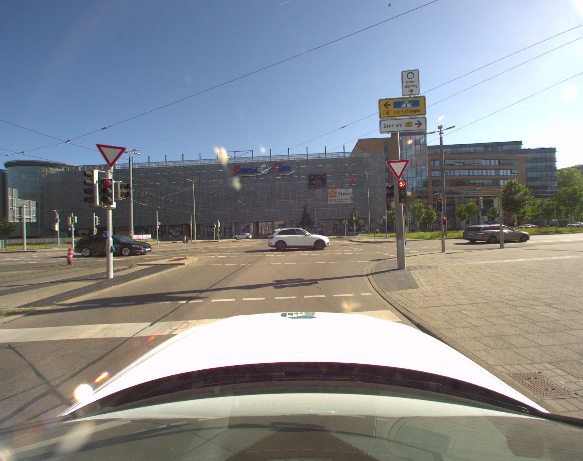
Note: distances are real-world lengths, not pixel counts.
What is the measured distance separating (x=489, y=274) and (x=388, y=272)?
2.67 metres

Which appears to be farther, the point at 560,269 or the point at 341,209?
the point at 341,209

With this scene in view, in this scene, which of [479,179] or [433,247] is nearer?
[433,247]

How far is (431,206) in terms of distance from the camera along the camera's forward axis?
55453 mm

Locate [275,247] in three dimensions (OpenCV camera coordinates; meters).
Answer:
(-1.41, 1.29, 15.50)

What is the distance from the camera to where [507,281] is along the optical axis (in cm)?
540

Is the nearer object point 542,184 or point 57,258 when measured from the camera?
point 57,258

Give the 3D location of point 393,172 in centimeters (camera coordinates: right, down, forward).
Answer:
(360, -206, 802)

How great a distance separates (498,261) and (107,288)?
13.1 metres

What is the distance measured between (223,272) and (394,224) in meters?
67.7

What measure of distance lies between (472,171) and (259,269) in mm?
84741

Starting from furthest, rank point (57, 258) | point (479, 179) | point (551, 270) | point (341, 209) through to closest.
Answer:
1. point (479, 179)
2. point (341, 209)
3. point (57, 258)
4. point (551, 270)

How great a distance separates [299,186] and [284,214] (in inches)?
357

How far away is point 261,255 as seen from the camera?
13.0 meters

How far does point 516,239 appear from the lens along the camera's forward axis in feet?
57.9

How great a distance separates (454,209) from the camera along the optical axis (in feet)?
219

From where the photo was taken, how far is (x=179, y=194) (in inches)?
2544

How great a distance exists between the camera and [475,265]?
7.60m

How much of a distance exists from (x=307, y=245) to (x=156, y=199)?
217 ft

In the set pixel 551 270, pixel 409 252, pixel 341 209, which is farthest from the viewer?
pixel 341 209

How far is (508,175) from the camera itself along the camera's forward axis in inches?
2702

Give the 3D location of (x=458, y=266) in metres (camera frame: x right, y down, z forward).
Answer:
(5.71, 1.29, 7.65)

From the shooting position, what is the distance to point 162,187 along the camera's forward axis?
78735mm
